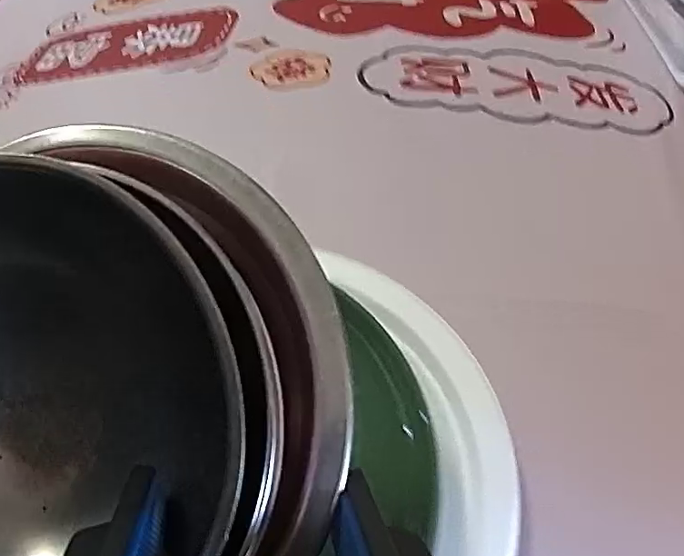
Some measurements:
**Estimate the real-world distance between the surface at (463, 46) and the surface at (62, 44). Tell me briefly.**
Estimated: 36.2 cm.

**Range to the surface at (429, 505)? Tell me briefly.**
Looks like 16.0 cm.

**is the surface at (258, 360) behind the surface at (62, 44) depth-wise
(Y/N)**
N

**I want to know how far the surface at (157, 80) is from the surface at (429, 505). Tell me briefly.**
Approximately 35.1 cm.

**Check which of the surface at (375, 287) and the surface at (463, 46) is farther from the camera. Tell me briefly.**
Probably the surface at (463, 46).

